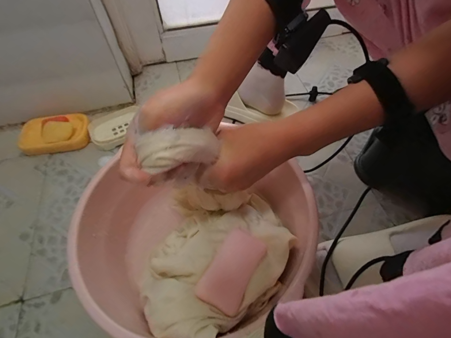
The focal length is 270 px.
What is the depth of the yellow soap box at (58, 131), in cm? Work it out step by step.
Opposite edges: (17, 141), (88, 132)
True size ≈ 15.3 cm
Size in pixels = sqrt((88 - 17)^2 + (141 - 132)^2) = 72 px
Distance from the camera = focal length * true size / size in pixels = 270 * 15.3 / 72 = 57.4 cm
